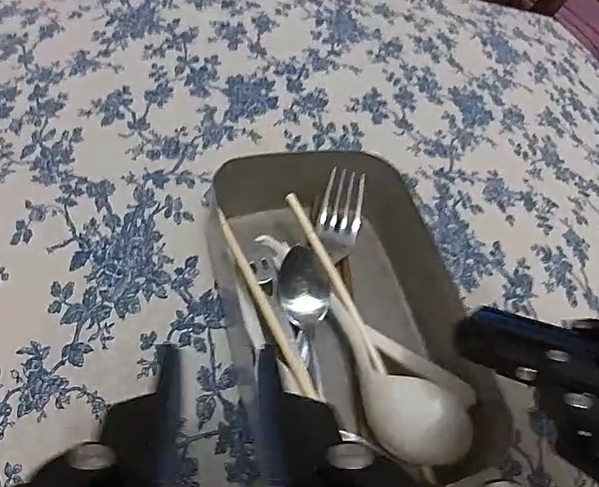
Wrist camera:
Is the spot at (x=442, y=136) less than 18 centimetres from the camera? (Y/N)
N

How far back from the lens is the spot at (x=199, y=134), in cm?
Approximately 38.4 centimetres

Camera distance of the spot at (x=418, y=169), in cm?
Approximately 40.7 centimetres

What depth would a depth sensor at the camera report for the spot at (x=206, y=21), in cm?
Approximately 49.7 centimetres

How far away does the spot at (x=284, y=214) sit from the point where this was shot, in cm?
Approximately 34.4 centimetres

